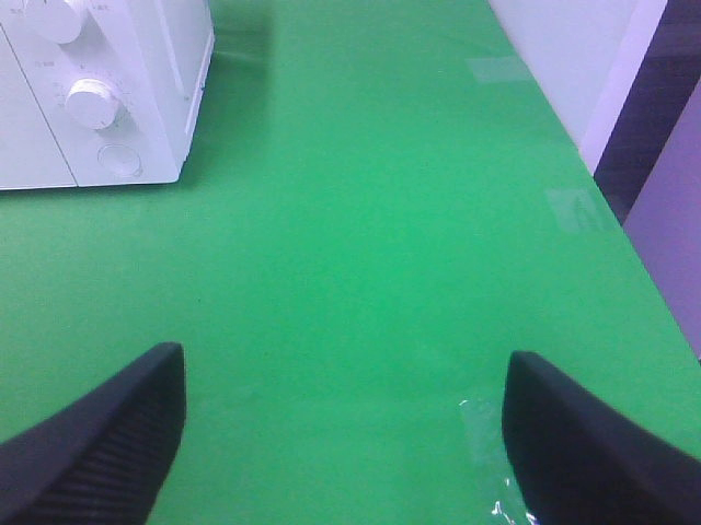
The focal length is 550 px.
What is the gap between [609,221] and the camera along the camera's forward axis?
0.503m

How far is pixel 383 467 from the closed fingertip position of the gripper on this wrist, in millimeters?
262

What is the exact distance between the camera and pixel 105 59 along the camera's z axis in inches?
16.55

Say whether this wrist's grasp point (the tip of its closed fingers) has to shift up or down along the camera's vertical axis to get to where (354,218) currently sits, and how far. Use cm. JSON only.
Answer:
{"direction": "up", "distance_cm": 5.3}

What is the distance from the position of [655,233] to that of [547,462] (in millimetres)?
1276

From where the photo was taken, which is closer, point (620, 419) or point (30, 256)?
point (620, 419)

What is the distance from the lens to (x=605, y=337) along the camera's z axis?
420 mm

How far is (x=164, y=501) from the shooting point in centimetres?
34.2

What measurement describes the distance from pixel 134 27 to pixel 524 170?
374 millimetres

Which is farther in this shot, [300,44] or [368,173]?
[300,44]

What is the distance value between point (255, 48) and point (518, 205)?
411 millimetres

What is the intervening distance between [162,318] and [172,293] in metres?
0.025

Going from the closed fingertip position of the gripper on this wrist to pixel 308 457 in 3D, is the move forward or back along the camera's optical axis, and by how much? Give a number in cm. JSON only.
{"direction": "forward", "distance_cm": 23.9}

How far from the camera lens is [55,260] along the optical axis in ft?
1.547

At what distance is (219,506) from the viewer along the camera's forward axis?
340 millimetres

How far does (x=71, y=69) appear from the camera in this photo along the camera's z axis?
424mm

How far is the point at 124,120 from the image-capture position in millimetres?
460

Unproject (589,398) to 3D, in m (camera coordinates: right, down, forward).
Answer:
(0.042, 0.028, 0.097)

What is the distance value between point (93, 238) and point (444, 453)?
0.347 meters

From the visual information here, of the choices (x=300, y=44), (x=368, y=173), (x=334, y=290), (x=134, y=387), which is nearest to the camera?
(x=134, y=387)

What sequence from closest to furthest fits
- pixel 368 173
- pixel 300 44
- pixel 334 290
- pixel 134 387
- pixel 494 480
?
pixel 134 387, pixel 494 480, pixel 334 290, pixel 368 173, pixel 300 44

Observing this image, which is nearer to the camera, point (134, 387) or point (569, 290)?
point (134, 387)

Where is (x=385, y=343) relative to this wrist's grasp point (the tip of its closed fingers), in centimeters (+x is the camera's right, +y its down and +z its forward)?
(2.6, 4.7, 29.6)

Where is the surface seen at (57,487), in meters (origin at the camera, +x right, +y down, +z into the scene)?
(-0.035, 0.029, 0.066)

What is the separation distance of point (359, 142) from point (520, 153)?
16.8 cm

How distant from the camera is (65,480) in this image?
0.068m

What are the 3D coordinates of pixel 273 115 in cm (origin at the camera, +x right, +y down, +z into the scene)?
(-8.8, -14.3, 61.9)
